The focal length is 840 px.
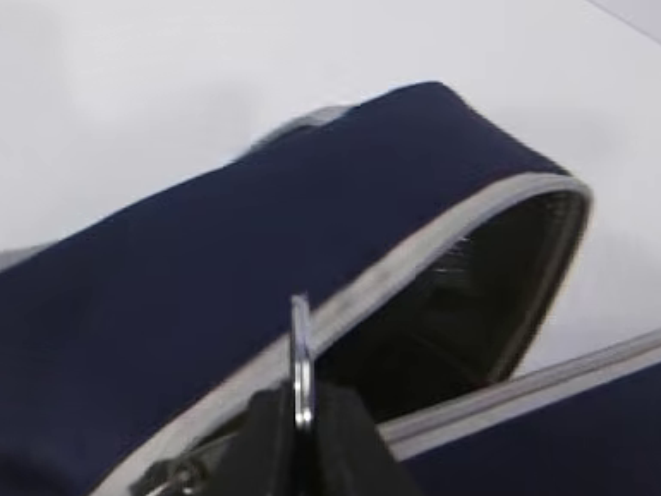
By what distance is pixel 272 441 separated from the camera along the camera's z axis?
0.321ft

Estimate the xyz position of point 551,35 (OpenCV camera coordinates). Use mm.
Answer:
(145, -139, 561)

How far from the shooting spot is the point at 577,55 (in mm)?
552

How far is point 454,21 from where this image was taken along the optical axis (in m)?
0.563

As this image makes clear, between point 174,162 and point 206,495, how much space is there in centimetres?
41.2

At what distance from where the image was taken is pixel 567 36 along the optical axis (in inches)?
22.10

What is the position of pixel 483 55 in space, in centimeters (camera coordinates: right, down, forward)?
(9.8, -12.3, 54.8)

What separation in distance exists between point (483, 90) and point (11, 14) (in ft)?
0.995

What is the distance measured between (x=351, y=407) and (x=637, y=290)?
1.267 feet

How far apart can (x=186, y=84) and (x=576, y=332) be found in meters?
0.271

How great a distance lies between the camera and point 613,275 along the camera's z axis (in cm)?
46.3

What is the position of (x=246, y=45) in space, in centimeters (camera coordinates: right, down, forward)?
(-5.4, -12.9, 54.1)

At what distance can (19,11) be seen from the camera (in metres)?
0.542

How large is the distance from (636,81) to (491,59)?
0.091 metres

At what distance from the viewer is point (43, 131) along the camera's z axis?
0.486 metres

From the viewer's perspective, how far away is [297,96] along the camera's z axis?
0.520m

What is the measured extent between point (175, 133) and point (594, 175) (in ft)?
0.810

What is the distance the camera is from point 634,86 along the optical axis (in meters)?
0.540
